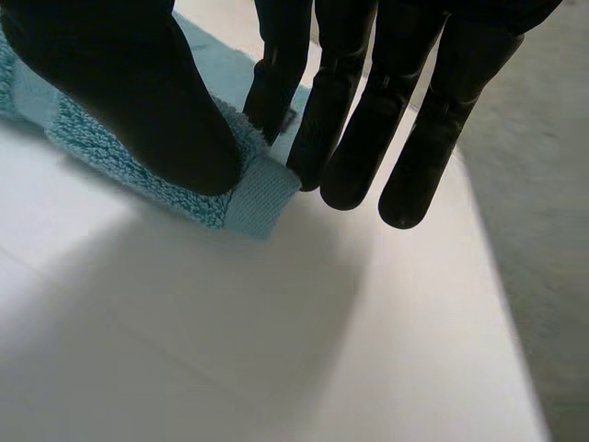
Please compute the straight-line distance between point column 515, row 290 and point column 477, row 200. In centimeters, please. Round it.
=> 20 cm.
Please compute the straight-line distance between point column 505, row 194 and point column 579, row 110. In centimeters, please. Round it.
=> 15 cm.
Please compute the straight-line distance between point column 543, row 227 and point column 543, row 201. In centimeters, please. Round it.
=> 5 cm.
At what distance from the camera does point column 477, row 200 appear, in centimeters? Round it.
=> 60 cm.
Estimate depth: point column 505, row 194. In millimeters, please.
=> 585 mm.
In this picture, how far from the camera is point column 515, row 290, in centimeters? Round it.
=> 67 cm.
